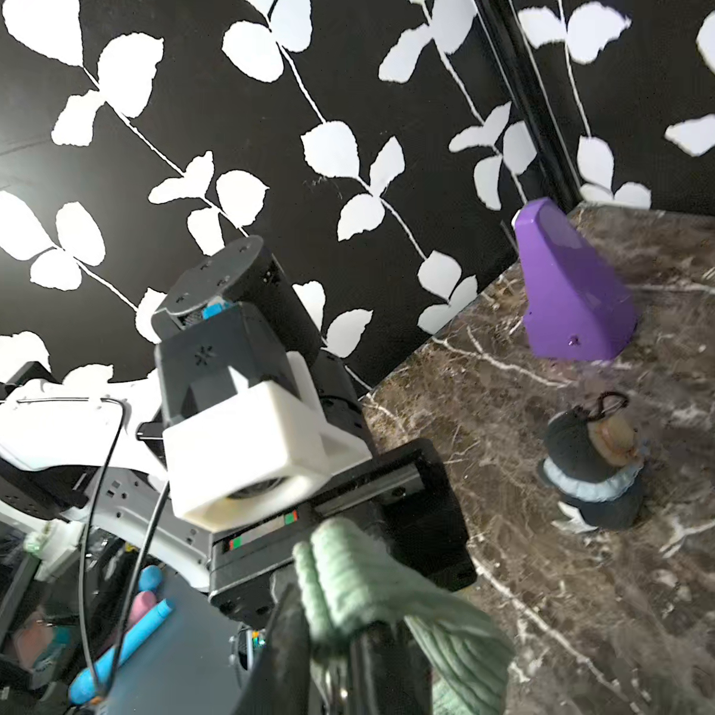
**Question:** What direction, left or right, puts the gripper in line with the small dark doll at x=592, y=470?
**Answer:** Right.

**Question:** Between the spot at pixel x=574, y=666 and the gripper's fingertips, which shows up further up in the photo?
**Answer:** The gripper's fingertips.

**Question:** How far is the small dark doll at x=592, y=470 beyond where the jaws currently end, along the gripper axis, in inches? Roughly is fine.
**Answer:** 9 inches.

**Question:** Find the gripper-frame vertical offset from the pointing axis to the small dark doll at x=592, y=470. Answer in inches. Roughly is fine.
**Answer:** Down 6 inches.

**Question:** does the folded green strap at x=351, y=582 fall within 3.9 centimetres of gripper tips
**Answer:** Yes.

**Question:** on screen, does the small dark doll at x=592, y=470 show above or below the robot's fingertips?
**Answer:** Above.

